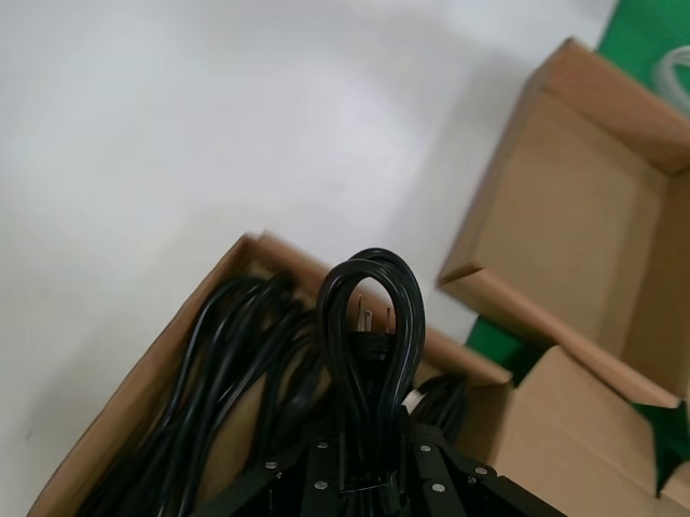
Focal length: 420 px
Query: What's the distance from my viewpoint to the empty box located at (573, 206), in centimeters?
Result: About 37.4 cm.
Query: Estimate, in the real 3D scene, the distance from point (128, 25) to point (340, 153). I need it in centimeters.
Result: About 19.4 cm.
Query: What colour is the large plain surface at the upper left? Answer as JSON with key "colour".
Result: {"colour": "white"}
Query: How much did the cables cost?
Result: Can't tell from the photo.
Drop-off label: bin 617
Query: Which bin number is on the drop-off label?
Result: The drop-off label says bin 617.
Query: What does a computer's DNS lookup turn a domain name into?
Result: An IP address.
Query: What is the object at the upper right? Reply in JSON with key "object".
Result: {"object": "open cardboard box"}
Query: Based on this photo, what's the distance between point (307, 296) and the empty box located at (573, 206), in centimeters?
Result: About 25.6 cm.
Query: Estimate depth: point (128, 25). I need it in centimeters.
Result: About 32.8 cm.
